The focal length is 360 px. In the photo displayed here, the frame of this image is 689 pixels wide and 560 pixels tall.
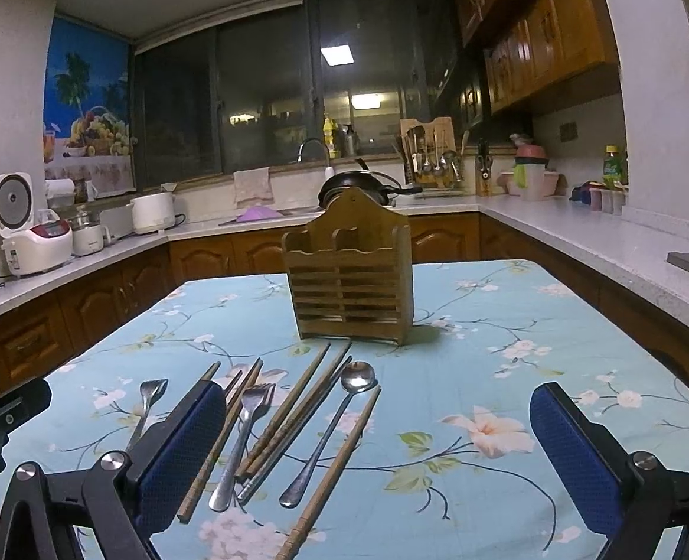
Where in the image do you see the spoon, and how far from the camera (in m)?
(333, 422), 0.299 m

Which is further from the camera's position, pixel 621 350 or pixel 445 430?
pixel 621 350

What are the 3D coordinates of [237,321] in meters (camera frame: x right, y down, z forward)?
(-0.172, 0.066, 0.563)

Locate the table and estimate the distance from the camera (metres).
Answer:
[517, 321], 0.434 metres

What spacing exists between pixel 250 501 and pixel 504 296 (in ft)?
1.51

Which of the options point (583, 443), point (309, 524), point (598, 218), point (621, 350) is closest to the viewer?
point (583, 443)

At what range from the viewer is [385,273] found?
41.0 cm

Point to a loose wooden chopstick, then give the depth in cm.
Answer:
(316, 498), 21.6 cm

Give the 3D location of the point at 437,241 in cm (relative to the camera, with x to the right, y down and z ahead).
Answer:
(38.1, -15.6, 145.8)

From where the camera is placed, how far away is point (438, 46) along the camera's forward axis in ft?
6.02

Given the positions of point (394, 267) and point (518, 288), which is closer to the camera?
point (394, 267)

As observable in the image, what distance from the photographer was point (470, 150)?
1730 mm

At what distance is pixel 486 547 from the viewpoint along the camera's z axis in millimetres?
155

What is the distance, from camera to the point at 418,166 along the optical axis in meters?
1.73

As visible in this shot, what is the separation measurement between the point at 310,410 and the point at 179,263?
5.012ft

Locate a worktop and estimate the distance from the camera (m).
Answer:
[634,257], 0.462 m

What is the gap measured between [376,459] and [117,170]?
251.9 cm

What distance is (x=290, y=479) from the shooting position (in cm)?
23.6

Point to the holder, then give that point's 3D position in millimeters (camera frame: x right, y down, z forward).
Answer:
(348, 279), at (4, 0, 430)

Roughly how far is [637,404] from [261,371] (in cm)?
38.9

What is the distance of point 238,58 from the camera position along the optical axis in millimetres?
2002

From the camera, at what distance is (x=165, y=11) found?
1.71 m
